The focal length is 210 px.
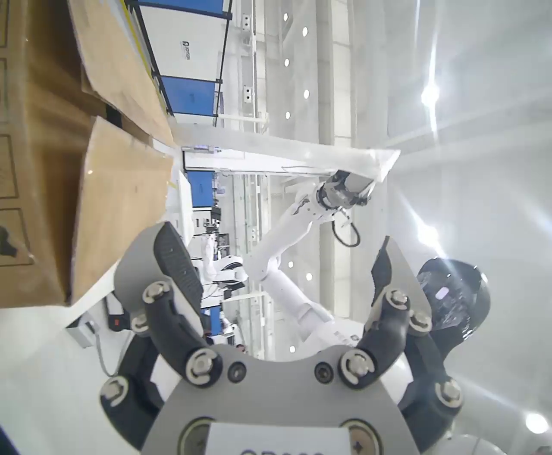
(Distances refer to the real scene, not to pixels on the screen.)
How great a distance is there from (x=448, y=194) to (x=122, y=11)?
5.234 m

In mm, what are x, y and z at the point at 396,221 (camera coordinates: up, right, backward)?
(129, 2559, -4580)

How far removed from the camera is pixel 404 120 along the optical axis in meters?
4.083

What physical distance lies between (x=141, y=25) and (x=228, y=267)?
3.057 metres

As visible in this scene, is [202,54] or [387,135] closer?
[202,54]

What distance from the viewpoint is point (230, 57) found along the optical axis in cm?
514.5

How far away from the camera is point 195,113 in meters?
4.180

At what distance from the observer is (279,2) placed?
5.287m

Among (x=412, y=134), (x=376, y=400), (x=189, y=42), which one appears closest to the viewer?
(x=376, y=400)

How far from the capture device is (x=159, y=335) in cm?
6.8

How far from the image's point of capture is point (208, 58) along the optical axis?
2.833 metres

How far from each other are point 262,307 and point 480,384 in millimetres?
5100

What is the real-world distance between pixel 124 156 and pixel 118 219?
54 mm

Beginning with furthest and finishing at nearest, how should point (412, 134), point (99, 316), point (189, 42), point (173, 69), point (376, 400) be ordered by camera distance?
point (412, 134) → point (173, 69) → point (189, 42) → point (99, 316) → point (376, 400)

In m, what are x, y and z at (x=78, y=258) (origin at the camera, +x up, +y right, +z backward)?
(-0.019, -0.124, -0.119)

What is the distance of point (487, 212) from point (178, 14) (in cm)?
510.4

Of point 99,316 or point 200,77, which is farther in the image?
point 200,77

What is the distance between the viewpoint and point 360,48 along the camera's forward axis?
15.085 ft

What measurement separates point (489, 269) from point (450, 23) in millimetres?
4211

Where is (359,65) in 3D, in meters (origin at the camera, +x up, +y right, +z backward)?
(3.860, 1.827, -4.712)

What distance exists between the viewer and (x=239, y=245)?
24.085 ft

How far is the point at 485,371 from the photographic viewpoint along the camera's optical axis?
3.075 m

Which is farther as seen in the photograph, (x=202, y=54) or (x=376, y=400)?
(x=202, y=54)
